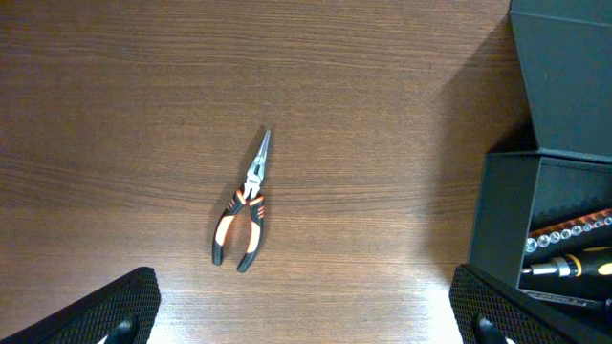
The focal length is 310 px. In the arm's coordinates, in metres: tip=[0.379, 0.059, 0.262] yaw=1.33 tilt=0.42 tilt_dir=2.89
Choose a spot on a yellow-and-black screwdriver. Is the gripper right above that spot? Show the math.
Yellow-and-black screwdriver: at (589, 263)
Where the gripper would land: (304, 193)
Offset right in the picture ≈ 0.327 m
Offset up in the picture ≈ -0.074 m
Picture right, in the arm's axes = (cos(yaw), sin(yaw)) = (cos(1.33), sin(1.33)) = (0.238, 0.971)
Picture up, in the arm's axes = (-sin(yaw), cos(yaw)) = (-0.971, 0.238)
Move = offset right · picture right + offset up · picture up = 0.327 · (0.238, 0.971) + (-0.074) · (-0.971, 0.238) = (0.150, 0.300) m
New position = tip + move = (0.379, 0.059) + (0.150, 0.300) = (0.529, 0.359) m
Length of the move = √(0.150² + 0.300²) = 0.335 m
Lined up (within 0.02 m)? 0.335 ≥ 0.02, so no
